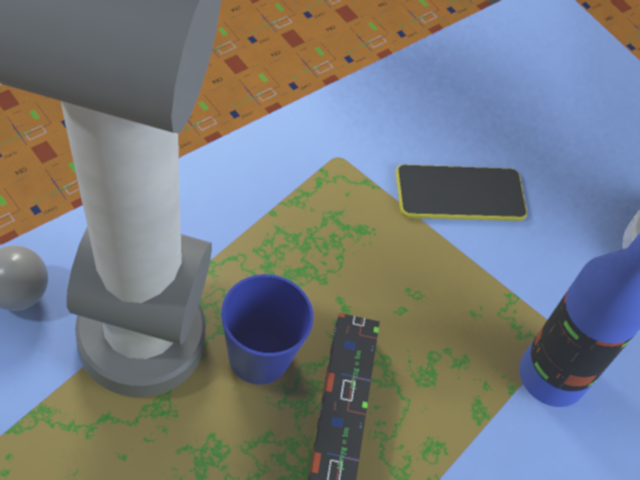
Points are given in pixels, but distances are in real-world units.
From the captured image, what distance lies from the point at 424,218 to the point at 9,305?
47.3 cm

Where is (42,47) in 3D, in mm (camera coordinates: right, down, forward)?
(-156, -109, 595)

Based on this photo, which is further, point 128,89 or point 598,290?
point 598,290

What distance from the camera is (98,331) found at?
3.455ft

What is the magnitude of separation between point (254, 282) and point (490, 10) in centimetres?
59.8

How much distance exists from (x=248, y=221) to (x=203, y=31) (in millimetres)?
567

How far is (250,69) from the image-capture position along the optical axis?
2543mm

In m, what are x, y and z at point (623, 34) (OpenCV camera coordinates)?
(0.804, -0.544, 2.793)

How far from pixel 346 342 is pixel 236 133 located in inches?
12.45

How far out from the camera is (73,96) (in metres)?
0.620

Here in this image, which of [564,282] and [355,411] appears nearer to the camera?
[355,411]

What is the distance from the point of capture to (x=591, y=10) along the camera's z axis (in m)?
2.825

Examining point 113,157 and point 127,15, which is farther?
point 113,157

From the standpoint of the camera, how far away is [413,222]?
1.222m

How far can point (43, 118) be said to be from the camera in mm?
2378

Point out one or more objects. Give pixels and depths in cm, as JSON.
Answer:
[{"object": "phone", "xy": [460, 193], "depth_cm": 124.4}]

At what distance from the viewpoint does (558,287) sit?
1.203m

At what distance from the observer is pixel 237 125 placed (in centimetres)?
244.6
